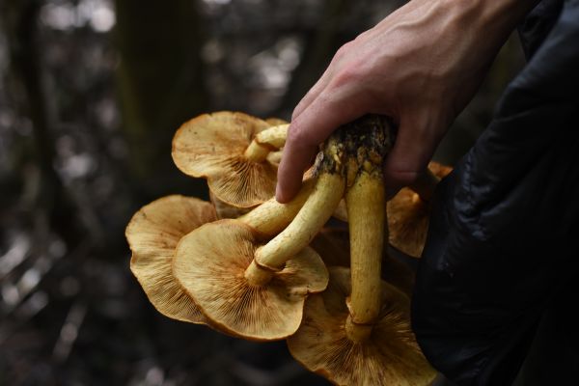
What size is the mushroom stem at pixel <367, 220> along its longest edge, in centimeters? About 11.7 centimeters
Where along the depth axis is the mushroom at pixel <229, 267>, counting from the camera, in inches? About 18.2 inches
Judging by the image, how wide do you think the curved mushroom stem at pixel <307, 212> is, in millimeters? About 14 millimeters
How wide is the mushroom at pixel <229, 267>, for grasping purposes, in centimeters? About 8.0 centimeters
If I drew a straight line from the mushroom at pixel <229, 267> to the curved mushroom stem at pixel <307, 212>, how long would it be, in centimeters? About 5.2 centimeters
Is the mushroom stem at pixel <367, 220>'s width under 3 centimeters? Yes
